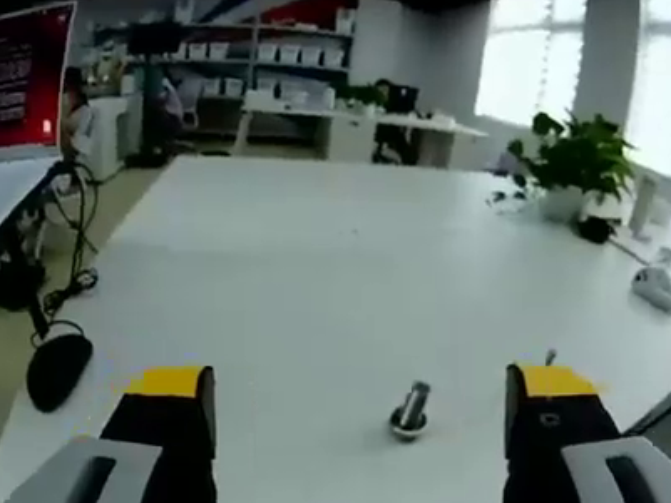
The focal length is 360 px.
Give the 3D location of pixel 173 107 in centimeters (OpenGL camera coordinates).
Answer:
(-202.4, 170.7, -377.7)

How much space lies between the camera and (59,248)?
74.44 inches

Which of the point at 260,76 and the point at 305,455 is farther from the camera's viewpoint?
the point at 260,76

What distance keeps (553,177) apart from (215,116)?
4.84 m

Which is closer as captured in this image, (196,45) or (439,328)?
(439,328)

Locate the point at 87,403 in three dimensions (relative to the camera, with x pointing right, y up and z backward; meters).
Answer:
(-0.260, -0.168, -0.282)

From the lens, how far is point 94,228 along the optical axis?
2.23 metres

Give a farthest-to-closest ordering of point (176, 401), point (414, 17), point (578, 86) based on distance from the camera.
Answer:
point (414, 17), point (578, 86), point (176, 401)

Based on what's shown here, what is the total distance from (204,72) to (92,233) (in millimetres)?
3601

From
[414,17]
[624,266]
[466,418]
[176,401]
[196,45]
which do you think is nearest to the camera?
[176,401]

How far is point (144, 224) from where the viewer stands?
65.1 centimetres

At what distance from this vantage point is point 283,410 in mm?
333

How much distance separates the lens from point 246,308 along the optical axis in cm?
47.5

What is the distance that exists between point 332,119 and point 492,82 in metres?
2.67

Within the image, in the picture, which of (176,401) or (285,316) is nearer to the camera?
(176,401)

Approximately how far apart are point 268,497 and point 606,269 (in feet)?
2.75

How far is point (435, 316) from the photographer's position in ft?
1.63

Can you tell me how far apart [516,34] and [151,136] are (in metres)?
4.79

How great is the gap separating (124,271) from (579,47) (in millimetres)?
4180

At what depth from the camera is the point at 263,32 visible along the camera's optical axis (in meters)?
4.60

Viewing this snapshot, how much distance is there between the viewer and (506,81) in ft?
12.72

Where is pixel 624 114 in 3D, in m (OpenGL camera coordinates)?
(2.603, 1.154, -2.217)

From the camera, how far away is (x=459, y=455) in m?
0.29
